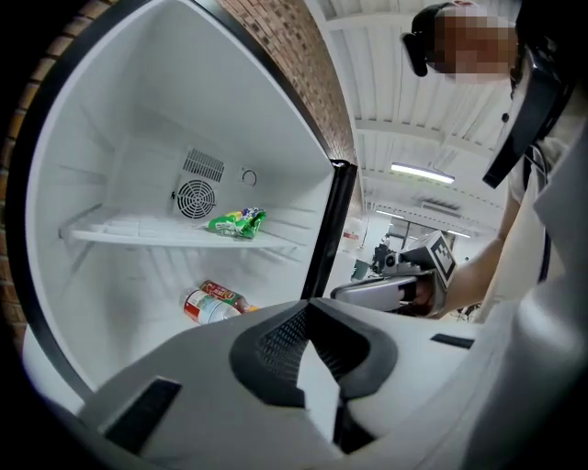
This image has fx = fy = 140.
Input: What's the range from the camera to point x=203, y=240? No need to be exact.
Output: 138 mm
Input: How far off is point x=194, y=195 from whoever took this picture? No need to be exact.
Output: 244 mm
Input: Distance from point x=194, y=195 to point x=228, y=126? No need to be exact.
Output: 156 mm
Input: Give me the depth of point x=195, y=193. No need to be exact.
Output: 244 mm
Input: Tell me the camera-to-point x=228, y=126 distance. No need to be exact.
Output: 183 mm
